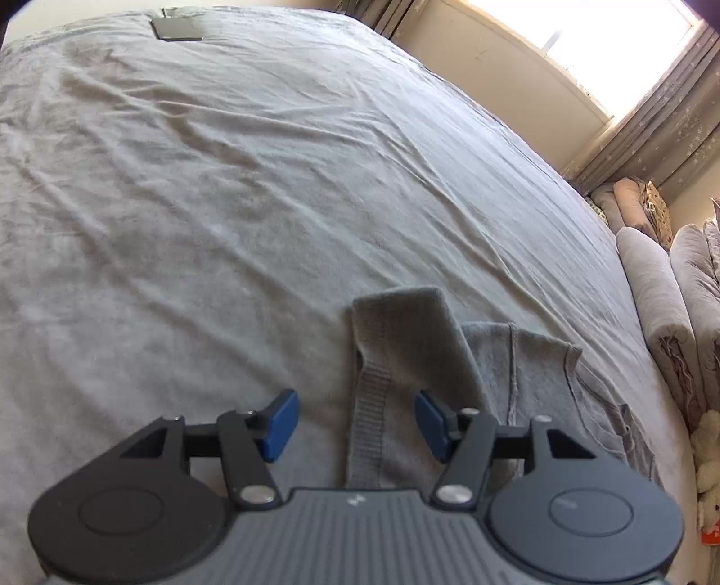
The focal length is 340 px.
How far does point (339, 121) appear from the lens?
0.357 metres

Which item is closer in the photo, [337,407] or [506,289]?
[337,407]

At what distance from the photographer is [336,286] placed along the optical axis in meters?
0.216

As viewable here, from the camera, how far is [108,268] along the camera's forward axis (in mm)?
147

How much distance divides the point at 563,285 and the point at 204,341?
1.552 feet

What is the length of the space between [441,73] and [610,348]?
2188 millimetres

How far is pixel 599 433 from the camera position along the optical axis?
0.908 ft

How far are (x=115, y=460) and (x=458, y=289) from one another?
10.62 inches

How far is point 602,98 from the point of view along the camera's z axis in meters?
1.447

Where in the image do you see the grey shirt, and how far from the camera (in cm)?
(531, 360), 27.3 cm

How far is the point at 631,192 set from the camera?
137.4cm

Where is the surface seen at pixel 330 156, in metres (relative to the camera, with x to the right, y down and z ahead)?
(-0.024, -0.155, 0.301)

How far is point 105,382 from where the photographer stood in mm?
119

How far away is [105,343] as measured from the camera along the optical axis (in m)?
0.128

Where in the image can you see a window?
(585, 32)

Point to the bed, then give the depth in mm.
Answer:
(224,179), 222 mm

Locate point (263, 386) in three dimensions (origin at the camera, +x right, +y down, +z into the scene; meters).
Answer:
(-0.045, 0.034, 0.158)

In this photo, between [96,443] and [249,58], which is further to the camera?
[249,58]

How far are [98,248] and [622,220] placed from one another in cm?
206.4

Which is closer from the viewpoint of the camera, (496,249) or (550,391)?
(550,391)
